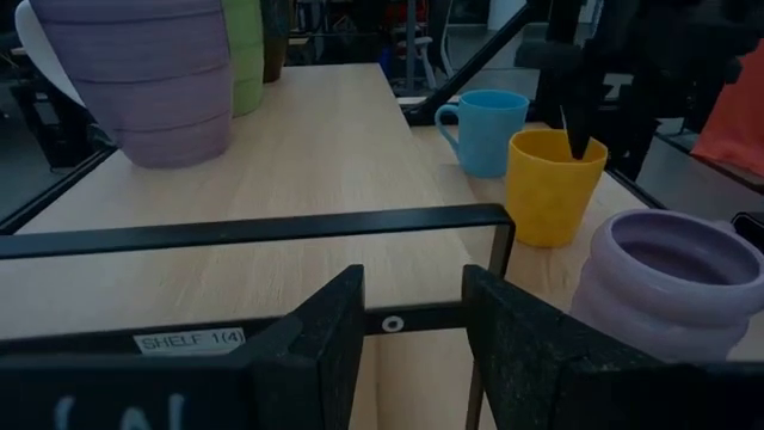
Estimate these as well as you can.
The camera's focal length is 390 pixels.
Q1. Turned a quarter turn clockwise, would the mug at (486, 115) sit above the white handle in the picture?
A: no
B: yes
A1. A

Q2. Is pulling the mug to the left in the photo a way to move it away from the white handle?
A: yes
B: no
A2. B

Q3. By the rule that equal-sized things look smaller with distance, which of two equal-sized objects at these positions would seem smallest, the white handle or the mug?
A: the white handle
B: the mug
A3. B

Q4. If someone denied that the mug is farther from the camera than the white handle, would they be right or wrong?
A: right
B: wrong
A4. B

